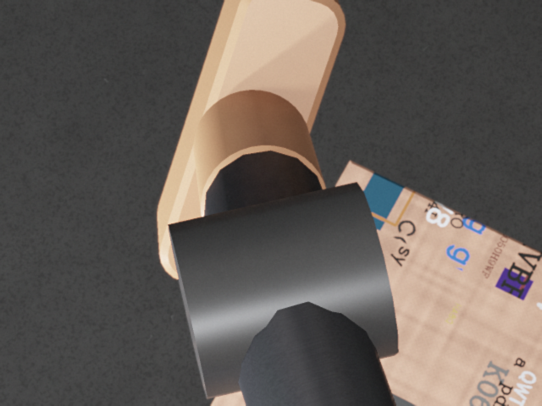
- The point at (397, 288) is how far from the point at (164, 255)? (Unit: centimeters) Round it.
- 36 centimetres
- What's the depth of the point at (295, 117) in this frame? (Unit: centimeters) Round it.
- 70 centimetres
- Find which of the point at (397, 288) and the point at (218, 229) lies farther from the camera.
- the point at (397, 288)
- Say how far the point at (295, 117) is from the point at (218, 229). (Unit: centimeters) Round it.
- 13 centimetres
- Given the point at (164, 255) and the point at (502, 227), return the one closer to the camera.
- the point at (164, 255)
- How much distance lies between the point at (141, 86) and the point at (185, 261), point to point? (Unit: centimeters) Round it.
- 131 centimetres
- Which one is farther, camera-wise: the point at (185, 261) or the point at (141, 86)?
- the point at (141, 86)
